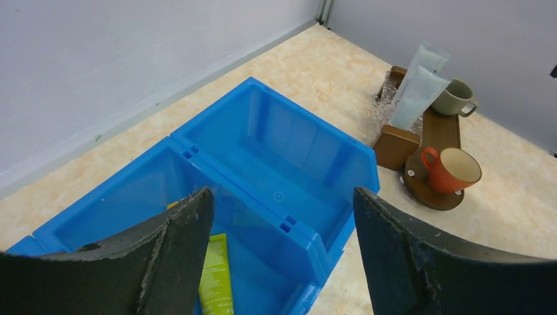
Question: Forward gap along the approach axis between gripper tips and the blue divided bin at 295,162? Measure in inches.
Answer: About 8.2 inches, forward only.

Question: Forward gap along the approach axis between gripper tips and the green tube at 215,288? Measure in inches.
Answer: About 0.5 inches, forward only.

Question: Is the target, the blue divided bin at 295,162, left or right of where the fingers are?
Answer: Right, as far as I can tell.

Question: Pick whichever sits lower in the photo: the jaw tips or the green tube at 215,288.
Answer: In the photo, the green tube at 215,288 appears lower than the jaw tips.

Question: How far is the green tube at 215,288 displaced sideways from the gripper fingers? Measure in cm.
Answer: Looks like 7.7 centimeters left.

